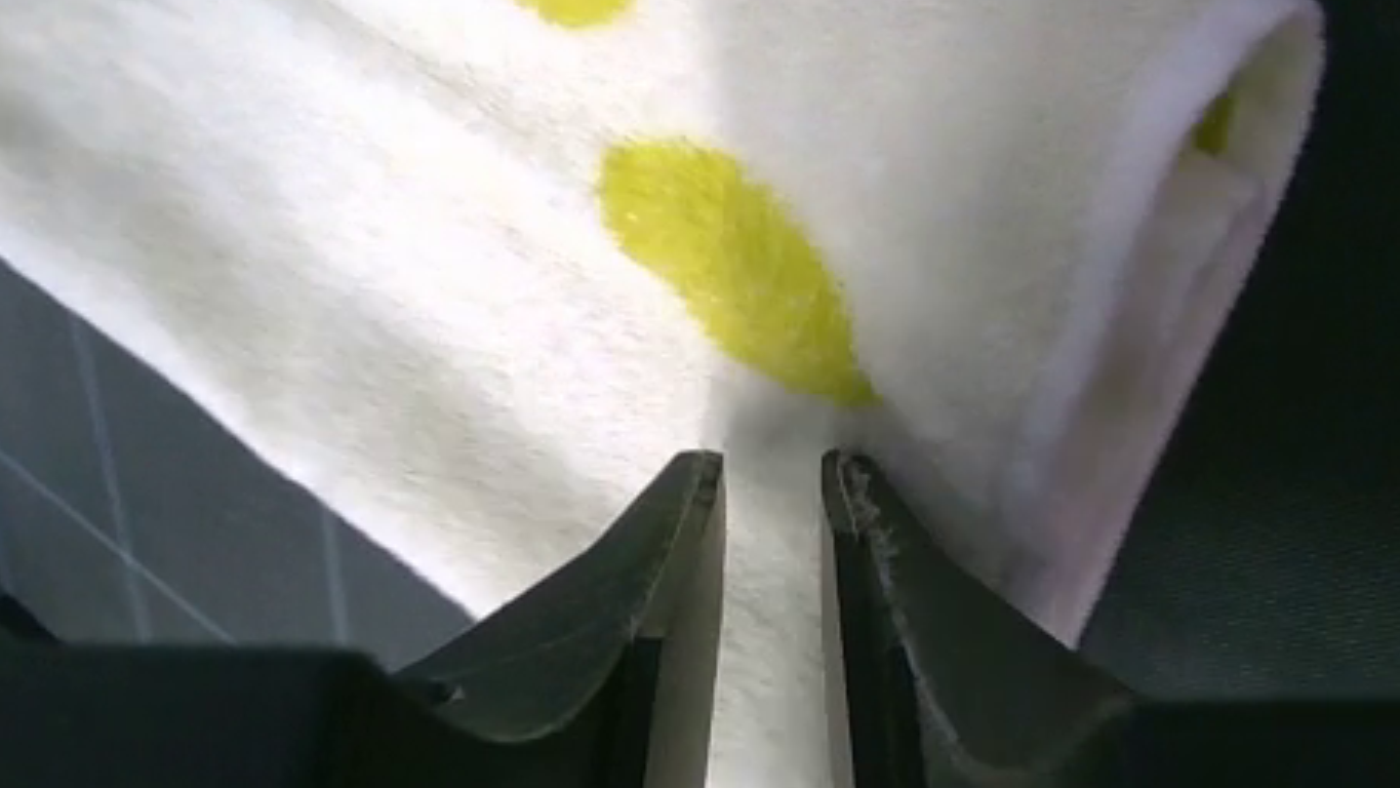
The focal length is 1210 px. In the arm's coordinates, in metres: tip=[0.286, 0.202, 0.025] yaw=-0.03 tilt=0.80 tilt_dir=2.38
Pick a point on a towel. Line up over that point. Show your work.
Towel: pixel (533, 100)
Going straight down, the gripper lands at: (772, 485)
Gap right in the image ~ -0.032 m
Gap up in the image ~ 0.045 m
Image right, in the arm's axes = (cos(yaw), sin(yaw)) = (cos(-0.03), sin(-0.03)) = (1.000, -0.030)
Image up, in the arm's axes = (-sin(yaw), cos(yaw)) = (0.030, 1.000)
Move = gap right * image right + gap up * image up = -0.032 * (1.000, -0.030) + 0.045 * (0.030, 1.000) = (-0.031, 0.046) m
Goal = tip + move = (0.286, 0.202) + (-0.031, 0.046) = (0.255, 0.248) m
Distance to move = sqrt((-0.031)**2 + 0.046**2) = 0.055 m
Already lined up (within 0.02 m)? 0.055 >= 0.02, so no
